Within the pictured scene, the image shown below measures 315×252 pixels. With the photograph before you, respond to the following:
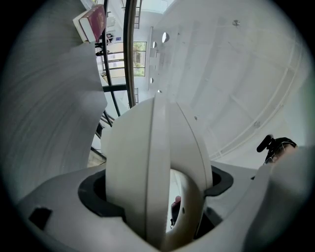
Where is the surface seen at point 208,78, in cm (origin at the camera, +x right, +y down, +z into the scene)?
(205.6, -189.6, 238.5)

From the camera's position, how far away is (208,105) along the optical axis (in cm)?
266.0

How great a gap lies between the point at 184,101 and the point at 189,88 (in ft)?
2.663

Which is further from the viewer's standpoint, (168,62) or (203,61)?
(168,62)

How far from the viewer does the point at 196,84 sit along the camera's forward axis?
120.41 inches

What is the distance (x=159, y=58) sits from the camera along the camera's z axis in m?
4.665

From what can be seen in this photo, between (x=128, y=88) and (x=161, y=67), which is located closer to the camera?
(x=128, y=88)

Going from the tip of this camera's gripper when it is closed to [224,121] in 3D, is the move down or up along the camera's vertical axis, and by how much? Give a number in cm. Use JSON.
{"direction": "up", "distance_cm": 19.9}

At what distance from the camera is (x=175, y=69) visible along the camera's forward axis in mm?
4199

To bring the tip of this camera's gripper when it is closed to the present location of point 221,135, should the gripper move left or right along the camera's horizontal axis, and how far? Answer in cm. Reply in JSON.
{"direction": "right", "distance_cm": 226.2}

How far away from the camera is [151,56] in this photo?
472.7cm

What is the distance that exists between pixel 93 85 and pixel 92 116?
21.7 centimetres

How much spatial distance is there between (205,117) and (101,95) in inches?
136.72

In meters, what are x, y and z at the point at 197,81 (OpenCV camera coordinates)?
(1.860, -2.067, 2.986)

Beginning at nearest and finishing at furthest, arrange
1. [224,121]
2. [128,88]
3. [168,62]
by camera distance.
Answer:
[128,88] → [224,121] → [168,62]

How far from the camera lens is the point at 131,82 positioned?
0.662 meters

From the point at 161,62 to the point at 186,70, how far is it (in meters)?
2.796

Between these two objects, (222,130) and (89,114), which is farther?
(222,130)

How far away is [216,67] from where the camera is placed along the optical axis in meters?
1.904

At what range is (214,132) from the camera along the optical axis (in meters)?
2.457

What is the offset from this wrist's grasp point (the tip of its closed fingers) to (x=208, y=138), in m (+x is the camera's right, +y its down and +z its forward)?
(2.138, 0.539, 2.664)

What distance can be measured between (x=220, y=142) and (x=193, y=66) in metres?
3.625

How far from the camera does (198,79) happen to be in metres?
2.897

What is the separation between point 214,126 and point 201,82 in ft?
6.566

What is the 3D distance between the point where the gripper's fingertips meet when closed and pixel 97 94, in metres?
0.647

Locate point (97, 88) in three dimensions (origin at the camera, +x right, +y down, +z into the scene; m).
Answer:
(-0.459, -0.278, 0.445)

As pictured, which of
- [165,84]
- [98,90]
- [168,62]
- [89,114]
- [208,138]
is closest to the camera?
[89,114]
